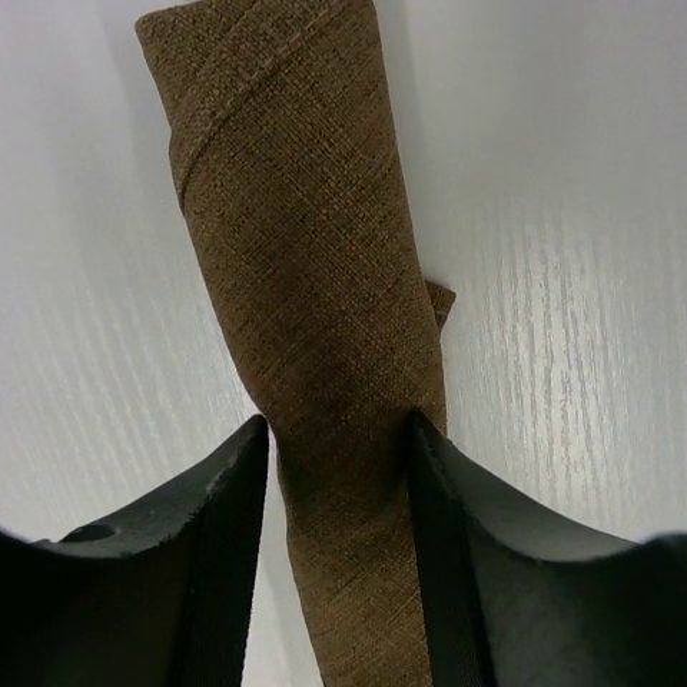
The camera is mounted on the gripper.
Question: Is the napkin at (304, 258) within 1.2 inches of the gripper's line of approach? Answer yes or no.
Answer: no

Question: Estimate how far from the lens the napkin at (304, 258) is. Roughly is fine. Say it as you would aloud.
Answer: five inches

